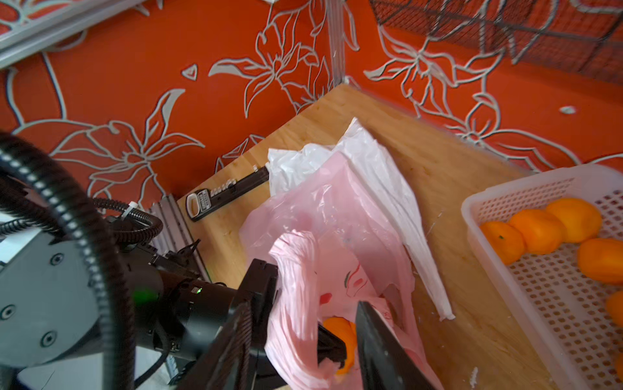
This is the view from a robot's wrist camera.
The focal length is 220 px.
Current distance from fingertips to the pink plastic bag at (323, 209)? Roughly is fine. The fingertips are 42 centimeters from the pink plastic bag at (323, 209).
